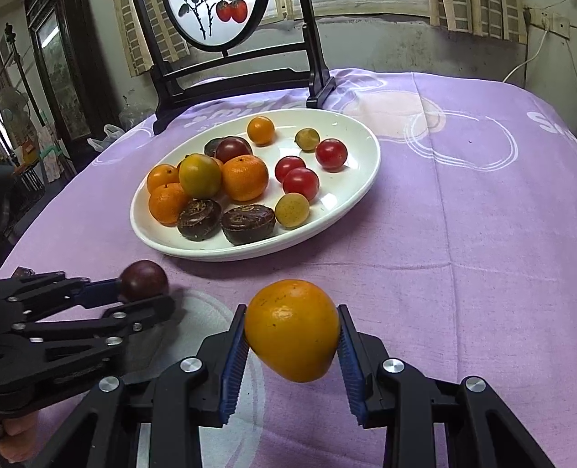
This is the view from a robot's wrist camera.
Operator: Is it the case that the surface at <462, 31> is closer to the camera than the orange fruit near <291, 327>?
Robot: Nope.
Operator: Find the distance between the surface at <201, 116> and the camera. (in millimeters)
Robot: About 508 millimeters.
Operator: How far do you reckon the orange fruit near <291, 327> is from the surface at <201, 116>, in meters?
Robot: About 0.521 meters.
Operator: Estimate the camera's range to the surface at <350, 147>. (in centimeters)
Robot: About 28.5 centimeters.
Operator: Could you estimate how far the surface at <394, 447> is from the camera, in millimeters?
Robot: About 46 millimeters.
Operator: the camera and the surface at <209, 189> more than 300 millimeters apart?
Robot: Nope.
